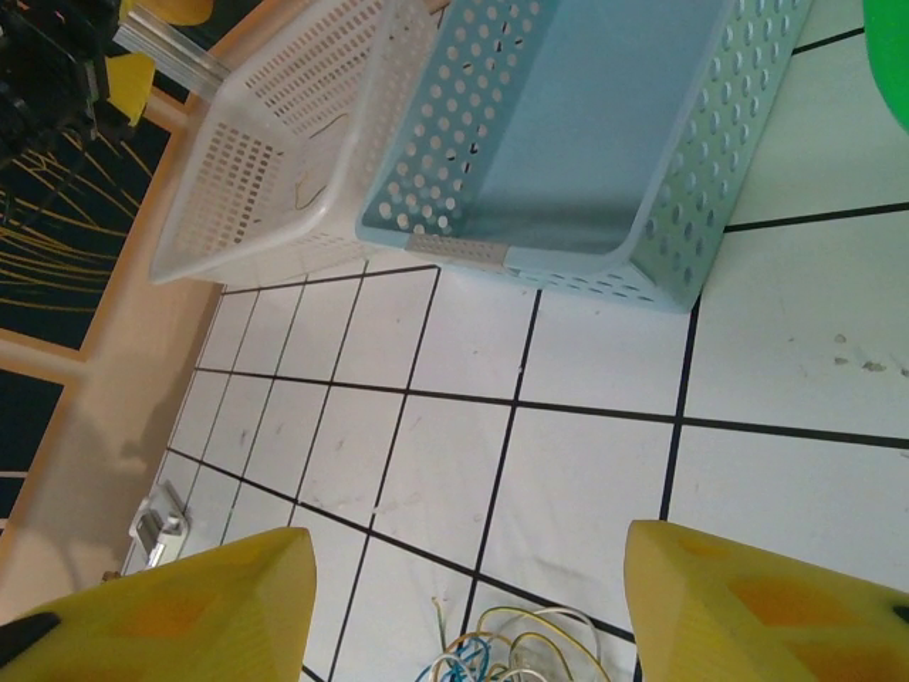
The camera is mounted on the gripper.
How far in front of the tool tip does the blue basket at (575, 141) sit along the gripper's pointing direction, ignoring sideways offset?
Roughly 323 mm.
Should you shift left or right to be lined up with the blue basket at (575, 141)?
Right.
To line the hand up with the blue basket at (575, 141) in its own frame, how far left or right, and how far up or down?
Right: 77 mm, up: 29 mm.
